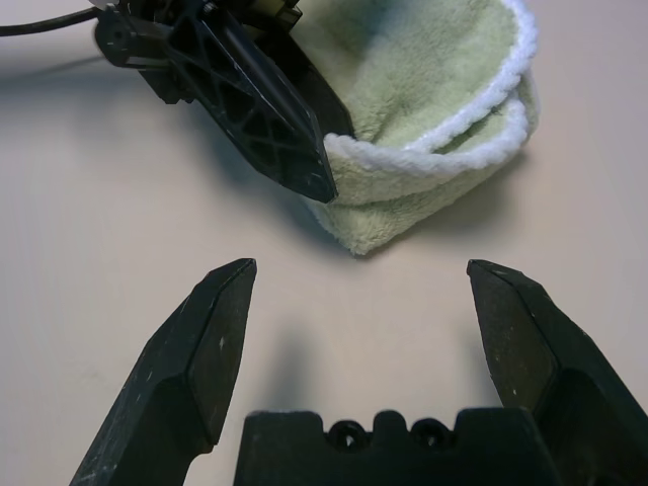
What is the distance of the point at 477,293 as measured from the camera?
118mm

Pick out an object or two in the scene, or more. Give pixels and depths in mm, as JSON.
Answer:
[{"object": "towel", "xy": [435, 91], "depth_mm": 178}]

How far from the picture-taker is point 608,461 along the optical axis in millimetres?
68

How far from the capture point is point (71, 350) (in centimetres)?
14.4

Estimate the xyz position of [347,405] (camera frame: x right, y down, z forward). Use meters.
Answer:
(0.010, 0.058, 0.141)

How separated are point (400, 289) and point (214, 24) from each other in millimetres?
121

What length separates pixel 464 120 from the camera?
0.518ft

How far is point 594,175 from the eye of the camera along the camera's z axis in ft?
0.691

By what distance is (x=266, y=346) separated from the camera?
0.150 m

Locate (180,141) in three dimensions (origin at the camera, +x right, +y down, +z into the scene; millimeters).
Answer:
(-72, -52, 205)

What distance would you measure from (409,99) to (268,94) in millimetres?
81

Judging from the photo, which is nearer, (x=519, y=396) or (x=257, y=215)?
(x=519, y=396)

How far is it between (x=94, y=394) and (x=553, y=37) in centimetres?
35.1

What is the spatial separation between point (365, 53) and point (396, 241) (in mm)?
97

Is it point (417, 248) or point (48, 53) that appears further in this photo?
point (48, 53)

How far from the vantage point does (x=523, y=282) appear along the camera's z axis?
100mm

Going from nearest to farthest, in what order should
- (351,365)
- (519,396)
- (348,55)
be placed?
(519,396) → (351,365) → (348,55)

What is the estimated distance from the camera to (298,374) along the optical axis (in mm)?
145
